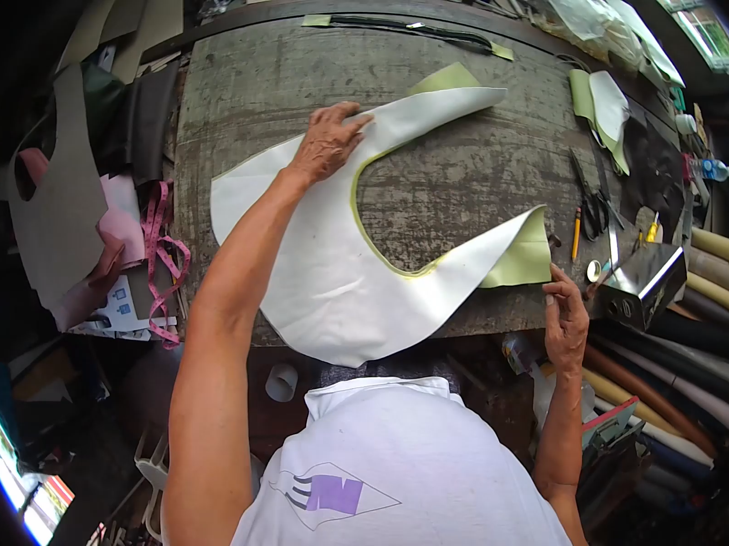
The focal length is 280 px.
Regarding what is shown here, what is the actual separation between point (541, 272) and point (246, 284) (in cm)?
50.8

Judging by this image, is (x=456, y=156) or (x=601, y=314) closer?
(x=456, y=156)

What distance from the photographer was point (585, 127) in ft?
1.398

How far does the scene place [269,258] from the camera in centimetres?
31.7

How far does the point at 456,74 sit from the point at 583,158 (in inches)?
13.71

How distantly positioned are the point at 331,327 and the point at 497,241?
33.4 cm

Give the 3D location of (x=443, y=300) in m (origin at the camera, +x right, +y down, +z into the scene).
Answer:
(0.135, 0.046, 0.465)

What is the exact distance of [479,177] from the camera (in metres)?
0.458

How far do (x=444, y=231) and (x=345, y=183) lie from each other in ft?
0.627

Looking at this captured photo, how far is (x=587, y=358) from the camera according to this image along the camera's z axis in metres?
1.316

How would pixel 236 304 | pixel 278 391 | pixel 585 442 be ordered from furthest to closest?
pixel 278 391, pixel 585 442, pixel 236 304

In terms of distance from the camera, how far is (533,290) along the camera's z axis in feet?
1.672

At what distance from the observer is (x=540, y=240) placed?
475 mm

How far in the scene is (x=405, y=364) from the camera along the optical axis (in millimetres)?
607

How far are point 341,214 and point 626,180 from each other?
69.3 cm

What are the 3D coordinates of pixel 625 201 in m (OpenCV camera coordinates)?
(0.649, -0.194, 0.455)

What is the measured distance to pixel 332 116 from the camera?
1.240 ft

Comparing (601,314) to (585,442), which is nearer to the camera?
(601,314)

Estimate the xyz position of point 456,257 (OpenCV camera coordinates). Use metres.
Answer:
(0.157, -0.027, 0.462)

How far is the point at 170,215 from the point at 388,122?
17.16 inches

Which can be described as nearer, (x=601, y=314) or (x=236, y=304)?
(x=236, y=304)

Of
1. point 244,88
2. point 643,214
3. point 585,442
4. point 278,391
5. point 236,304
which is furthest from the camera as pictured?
point 278,391

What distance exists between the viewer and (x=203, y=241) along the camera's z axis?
45.1cm
